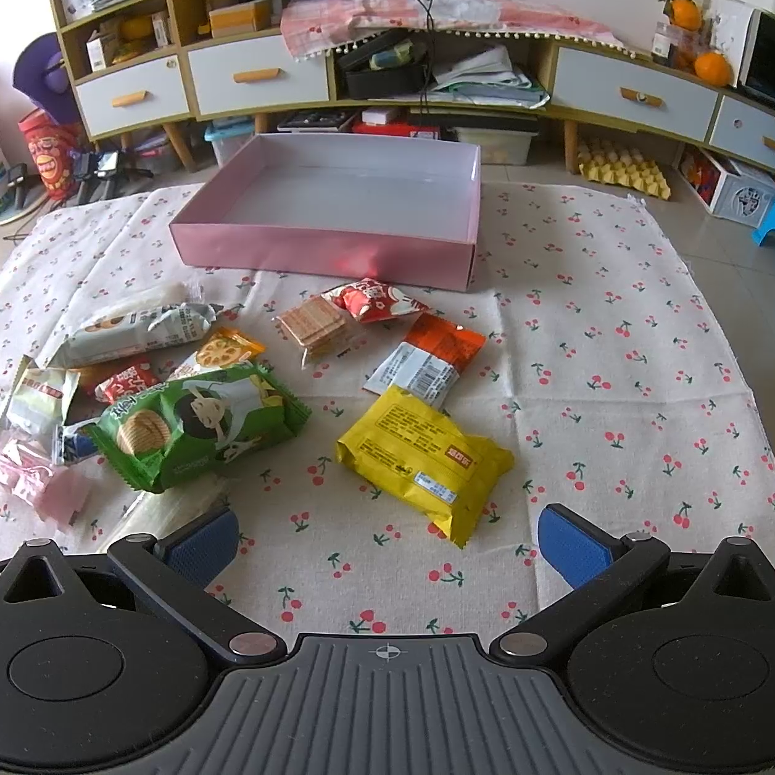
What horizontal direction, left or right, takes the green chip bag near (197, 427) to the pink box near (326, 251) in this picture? right
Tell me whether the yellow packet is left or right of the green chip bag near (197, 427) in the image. right
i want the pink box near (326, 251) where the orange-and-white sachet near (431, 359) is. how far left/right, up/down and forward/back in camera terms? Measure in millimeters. right by 75 mm, then down by 87 mm, then back by 41 mm
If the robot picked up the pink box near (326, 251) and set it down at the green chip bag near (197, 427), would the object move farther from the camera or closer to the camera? closer
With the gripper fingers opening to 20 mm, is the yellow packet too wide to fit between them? yes
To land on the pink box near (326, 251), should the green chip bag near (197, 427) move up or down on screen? up
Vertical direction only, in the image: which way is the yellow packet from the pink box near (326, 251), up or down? down
